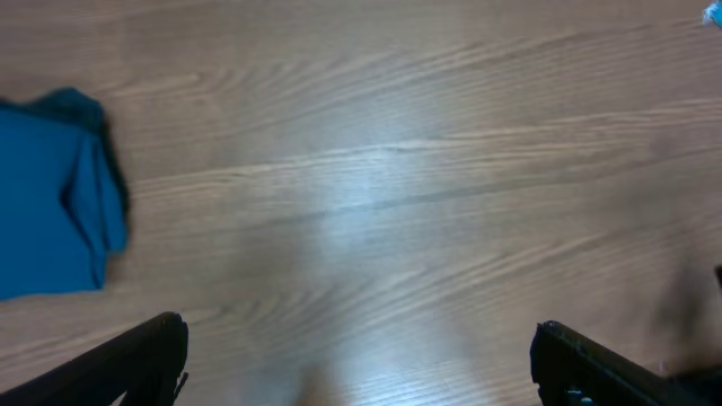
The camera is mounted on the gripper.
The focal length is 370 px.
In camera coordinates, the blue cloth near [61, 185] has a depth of 32.7 cm.
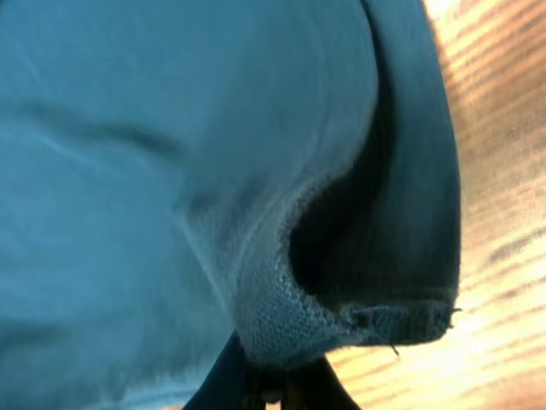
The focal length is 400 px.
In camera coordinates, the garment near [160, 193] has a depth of 21.8 cm.
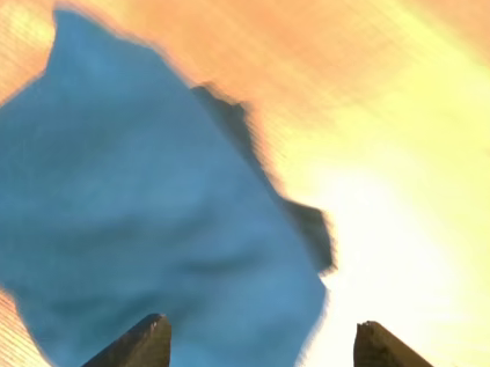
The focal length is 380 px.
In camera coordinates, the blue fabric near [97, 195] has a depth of 32.7 cm.
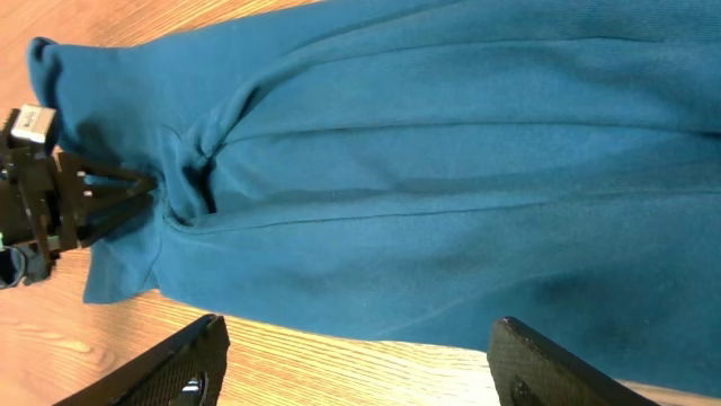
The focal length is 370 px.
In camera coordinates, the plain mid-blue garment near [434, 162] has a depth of 24.0 cm.
